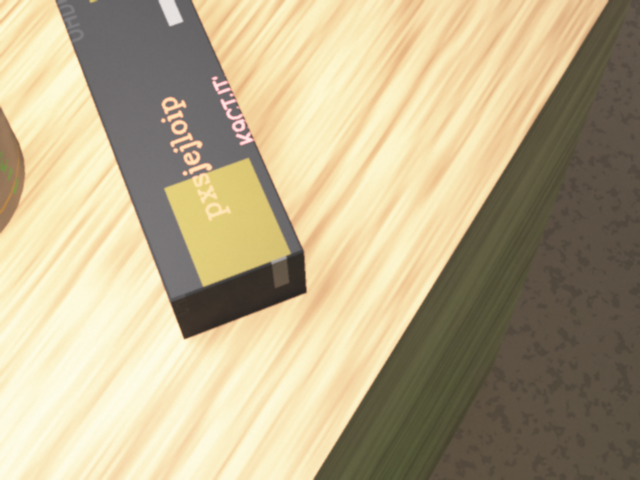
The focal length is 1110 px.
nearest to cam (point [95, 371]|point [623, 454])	Point [95, 371]
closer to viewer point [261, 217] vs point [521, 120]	Point [261, 217]
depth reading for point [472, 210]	45 cm
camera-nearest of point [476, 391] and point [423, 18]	Point [423, 18]
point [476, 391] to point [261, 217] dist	70 cm
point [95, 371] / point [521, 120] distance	20 cm
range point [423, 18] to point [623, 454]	71 cm
